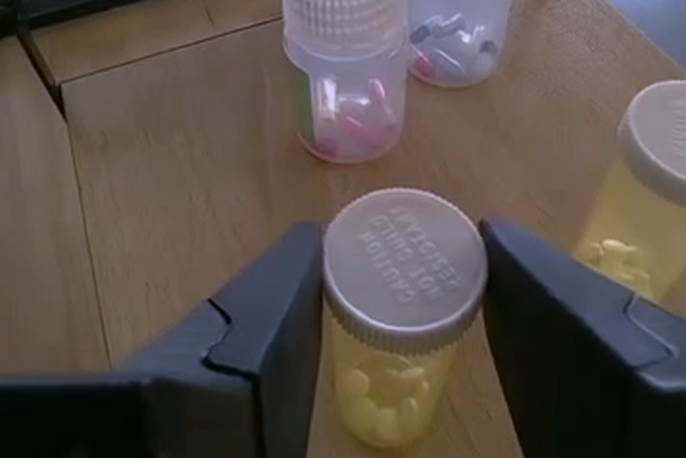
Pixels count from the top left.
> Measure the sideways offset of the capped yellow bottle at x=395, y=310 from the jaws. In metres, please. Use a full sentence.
To be in line with the capped yellow bottle at x=395, y=310, the fingertips should slide 0.004 m to the left.
